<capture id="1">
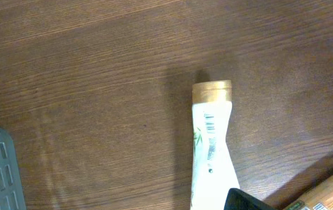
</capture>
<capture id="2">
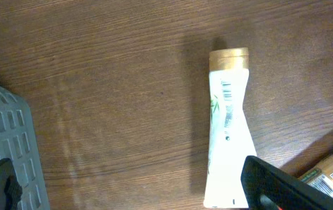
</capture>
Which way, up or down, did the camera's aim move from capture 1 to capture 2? down
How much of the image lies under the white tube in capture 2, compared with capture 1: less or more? more
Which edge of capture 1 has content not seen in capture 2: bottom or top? top
